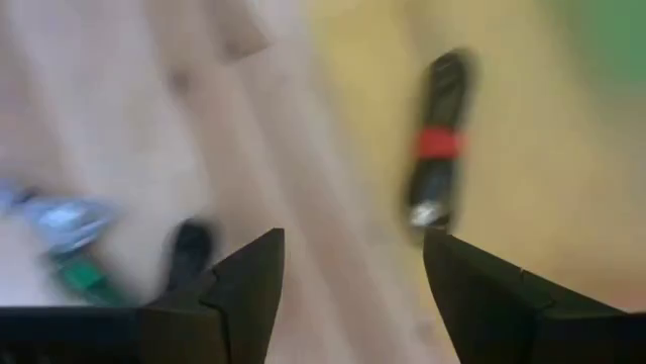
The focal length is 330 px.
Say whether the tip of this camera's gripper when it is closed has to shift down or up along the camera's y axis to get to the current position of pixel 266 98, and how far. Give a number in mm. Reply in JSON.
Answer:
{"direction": "up", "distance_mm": 82}

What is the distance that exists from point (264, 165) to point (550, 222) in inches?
8.37

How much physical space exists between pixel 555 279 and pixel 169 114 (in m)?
0.306

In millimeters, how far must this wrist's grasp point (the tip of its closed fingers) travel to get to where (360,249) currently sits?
131

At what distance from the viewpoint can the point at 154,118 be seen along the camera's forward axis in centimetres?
24.0

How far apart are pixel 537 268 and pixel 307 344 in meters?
0.175

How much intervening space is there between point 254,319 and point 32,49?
29.3cm

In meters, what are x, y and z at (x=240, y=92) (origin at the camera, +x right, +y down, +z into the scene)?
(-0.062, -0.068, 0.241)

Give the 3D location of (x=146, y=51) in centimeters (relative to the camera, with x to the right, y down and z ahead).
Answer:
(-13.3, -10.0, 24.2)

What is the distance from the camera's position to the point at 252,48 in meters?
0.243

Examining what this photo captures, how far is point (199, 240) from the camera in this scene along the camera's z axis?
21.9cm

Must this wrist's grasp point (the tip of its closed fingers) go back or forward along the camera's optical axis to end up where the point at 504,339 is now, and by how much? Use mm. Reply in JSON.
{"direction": "back", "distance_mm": 43}

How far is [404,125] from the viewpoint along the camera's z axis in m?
0.240

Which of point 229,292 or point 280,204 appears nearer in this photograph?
point 229,292

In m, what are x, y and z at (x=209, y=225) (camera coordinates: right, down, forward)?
(-0.080, 0.028, 0.227)

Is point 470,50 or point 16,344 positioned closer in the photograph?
point 16,344

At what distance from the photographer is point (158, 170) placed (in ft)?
0.782

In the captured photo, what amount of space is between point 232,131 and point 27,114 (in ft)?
0.500

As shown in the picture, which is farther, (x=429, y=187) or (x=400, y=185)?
(x=400, y=185)

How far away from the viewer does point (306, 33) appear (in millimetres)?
243

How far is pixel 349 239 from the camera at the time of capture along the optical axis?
237mm

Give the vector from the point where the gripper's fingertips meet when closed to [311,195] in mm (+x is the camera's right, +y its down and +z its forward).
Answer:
(-20, -11, 129)

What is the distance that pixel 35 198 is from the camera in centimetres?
22.7

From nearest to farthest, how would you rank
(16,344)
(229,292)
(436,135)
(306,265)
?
1. (16,344)
2. (229,292)
3. (436,135)
4. (306,265)

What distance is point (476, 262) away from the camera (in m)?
0.079

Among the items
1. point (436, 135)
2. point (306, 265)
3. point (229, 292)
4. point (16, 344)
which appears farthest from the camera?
point (306, 265)

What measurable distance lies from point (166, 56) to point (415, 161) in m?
0.200
